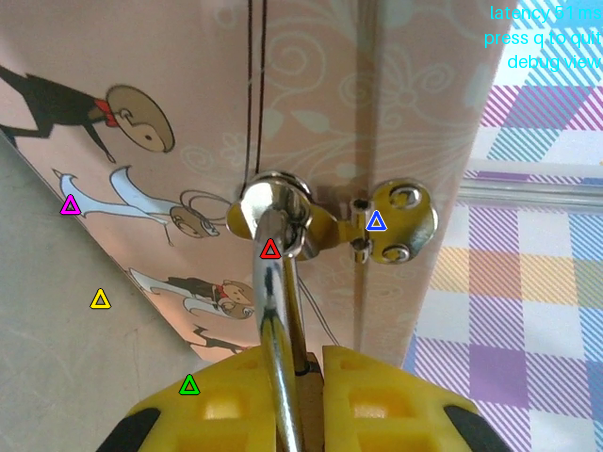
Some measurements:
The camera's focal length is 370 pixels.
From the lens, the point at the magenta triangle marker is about 9cm away.
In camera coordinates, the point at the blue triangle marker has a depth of 8cm.
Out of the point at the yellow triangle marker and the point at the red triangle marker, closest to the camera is the point at the red triangle marker.
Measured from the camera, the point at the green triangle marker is 7cm away.
